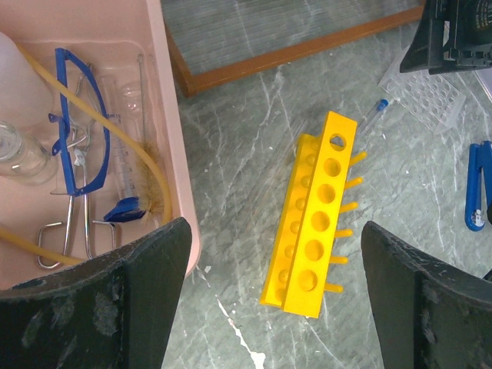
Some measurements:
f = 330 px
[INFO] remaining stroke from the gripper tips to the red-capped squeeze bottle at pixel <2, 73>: 0.173 m
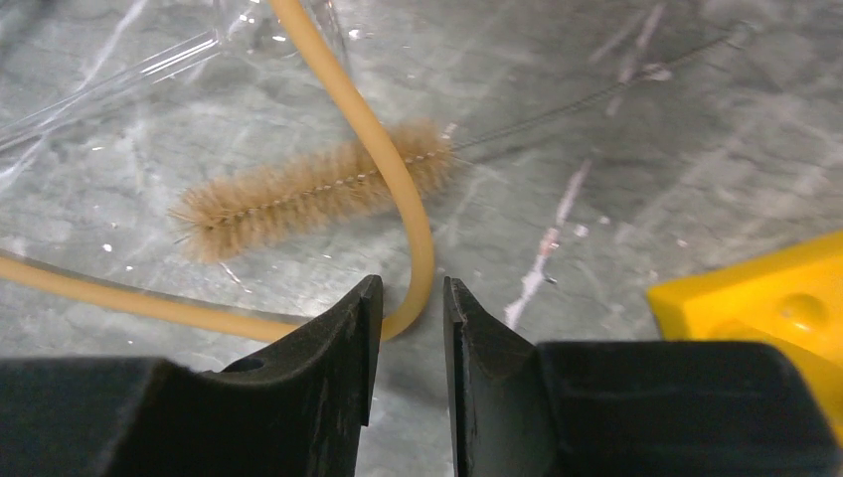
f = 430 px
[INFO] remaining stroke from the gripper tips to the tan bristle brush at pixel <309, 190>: 0.030 m
